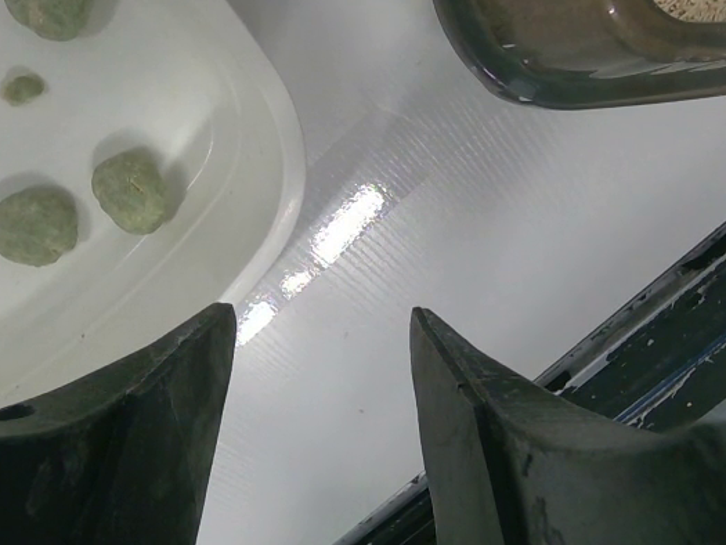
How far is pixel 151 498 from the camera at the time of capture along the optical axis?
0.09m

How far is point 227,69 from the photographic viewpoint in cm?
23.8

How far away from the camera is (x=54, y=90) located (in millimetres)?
225

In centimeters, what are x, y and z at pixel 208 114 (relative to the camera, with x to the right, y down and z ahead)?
(-7.2, -7.3, 24.5)

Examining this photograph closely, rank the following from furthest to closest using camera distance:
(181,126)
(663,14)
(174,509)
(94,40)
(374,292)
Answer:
(374,292), (181,126), (94,40), (663,14), (174,509)

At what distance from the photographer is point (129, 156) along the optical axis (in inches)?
9.37

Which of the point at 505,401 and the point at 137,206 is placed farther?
the point at 137,206

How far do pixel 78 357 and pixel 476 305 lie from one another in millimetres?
227

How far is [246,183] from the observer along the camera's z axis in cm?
26.4

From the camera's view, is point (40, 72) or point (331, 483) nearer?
point (40, 72)

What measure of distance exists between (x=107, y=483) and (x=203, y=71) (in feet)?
0.67

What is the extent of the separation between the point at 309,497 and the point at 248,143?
0.801 ft

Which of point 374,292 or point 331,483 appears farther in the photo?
point 331,483

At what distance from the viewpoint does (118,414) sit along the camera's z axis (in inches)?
3.06

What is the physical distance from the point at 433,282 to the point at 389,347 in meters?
0.05

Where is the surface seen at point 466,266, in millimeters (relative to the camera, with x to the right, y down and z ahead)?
(60, -4, 318)

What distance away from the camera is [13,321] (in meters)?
0.27

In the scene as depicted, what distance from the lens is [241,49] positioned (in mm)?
166

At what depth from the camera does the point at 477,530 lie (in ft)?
0.27

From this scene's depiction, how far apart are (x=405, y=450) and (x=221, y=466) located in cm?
12.2

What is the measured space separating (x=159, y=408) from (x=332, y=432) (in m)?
0.27

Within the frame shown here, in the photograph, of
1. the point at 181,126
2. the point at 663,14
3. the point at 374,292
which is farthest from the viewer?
the point at 374,292

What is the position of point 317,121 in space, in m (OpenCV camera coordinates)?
(-0.022, -0.073, 0.260)
